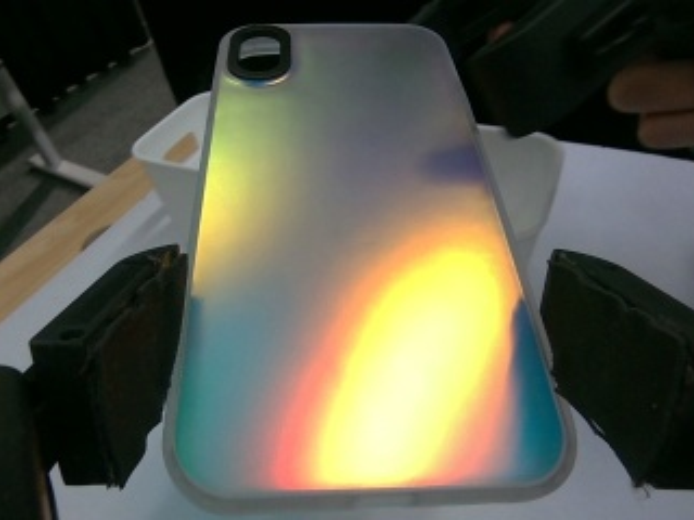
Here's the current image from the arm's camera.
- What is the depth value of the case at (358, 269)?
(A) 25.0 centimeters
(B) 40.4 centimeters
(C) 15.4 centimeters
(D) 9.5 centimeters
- D
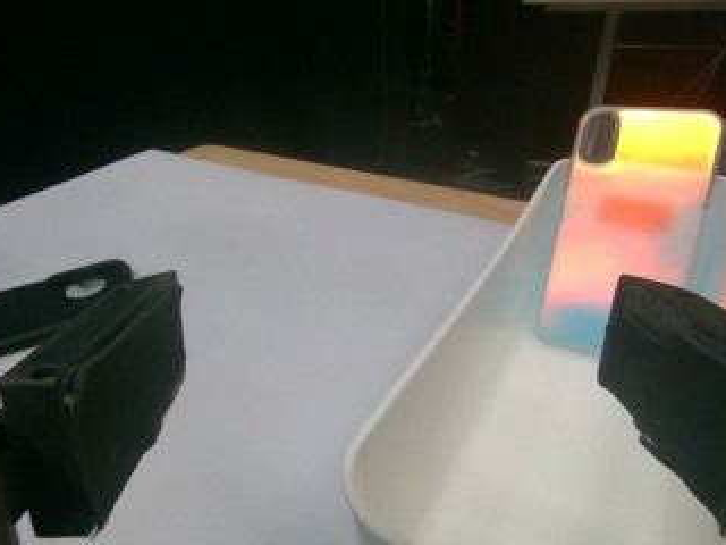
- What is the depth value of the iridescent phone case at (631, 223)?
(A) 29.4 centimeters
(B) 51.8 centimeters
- A
